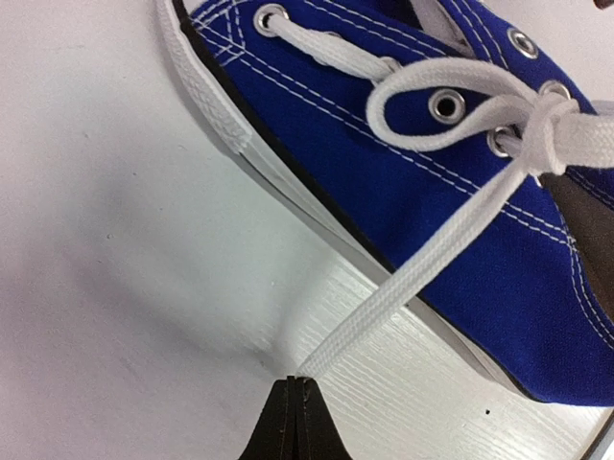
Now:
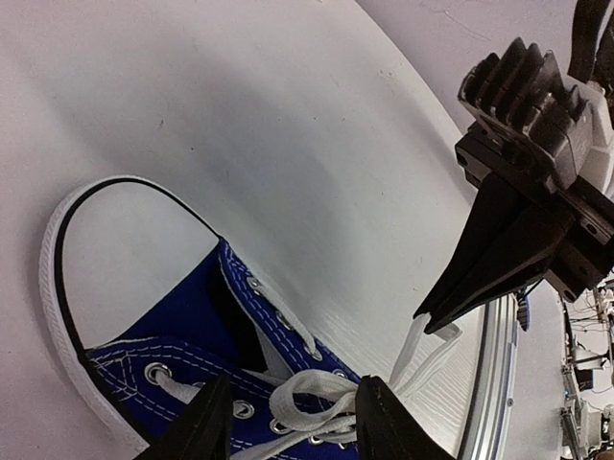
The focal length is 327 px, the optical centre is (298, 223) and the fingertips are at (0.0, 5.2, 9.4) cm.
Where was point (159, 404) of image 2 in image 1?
[272, 65]
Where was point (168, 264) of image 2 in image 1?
out of view
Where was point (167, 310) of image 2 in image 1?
out of view
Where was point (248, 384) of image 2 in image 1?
[411, 40]
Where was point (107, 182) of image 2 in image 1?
out of view
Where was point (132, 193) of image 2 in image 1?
out of view
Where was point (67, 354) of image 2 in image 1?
[169, 25]
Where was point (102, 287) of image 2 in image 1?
out of view
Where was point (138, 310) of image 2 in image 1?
out of view
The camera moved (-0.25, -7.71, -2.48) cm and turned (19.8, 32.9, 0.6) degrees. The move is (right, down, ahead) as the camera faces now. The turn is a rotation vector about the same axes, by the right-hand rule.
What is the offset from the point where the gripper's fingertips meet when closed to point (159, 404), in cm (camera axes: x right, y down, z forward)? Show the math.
Same point in image 1: (272, 65)
Lens distortion: too large to triangulate
Estimated depth ≈ 9.5 cm
Right of the camera ≈ -4.8 cm
Down from the camera ≈ 6.3 cm
Offset = (right, down, depth) − fingertips = (-4.8, 6.3, 9.5) − (0.0, 5.2, 9.4) = (-4.8, 1.1, 0.1) cm
Between the fingers? maybe
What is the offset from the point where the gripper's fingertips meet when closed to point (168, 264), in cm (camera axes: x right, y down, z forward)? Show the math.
Same point in image 1: out of view, so can't triangulate
Estimated depth ≈ 10.7 cm
Right of the camera ≈ -4.5 cm
Down from the camera ≈ 1.4 cm
Offset = (right, down, depth) − fingertips = (-4.5, 1.4, 10.7) − (0.0, 5.2, 9.4) = (-4.5, -3.8, 1.3) cm
Between the fingers? no
